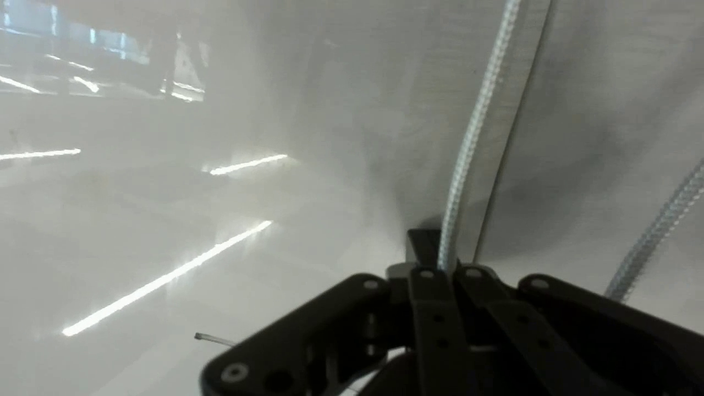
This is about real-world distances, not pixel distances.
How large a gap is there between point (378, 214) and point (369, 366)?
0.245 feet

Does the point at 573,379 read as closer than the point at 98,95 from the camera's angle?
Yes

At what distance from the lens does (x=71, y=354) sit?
0.876 feet

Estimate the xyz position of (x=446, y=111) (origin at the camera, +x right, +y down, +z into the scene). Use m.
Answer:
(0.037, -0.035, 0.161)

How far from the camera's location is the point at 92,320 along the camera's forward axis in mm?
252

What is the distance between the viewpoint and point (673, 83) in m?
0.139

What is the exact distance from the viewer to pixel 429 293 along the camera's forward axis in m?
0.116

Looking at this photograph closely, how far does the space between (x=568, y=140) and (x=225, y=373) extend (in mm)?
140

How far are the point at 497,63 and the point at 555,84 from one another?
2.3 cm

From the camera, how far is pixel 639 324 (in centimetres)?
10.1

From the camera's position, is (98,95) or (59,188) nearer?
(98,95)

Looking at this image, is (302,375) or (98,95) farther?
(98,95)

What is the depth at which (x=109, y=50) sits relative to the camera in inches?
7.78

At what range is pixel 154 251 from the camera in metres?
0.223

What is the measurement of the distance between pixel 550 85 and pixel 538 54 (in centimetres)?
1.2

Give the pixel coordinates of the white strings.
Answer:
(479, 117)

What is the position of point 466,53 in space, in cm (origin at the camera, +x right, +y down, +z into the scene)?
(4.3, -5.6, 15.4)

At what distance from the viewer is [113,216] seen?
0.223 m
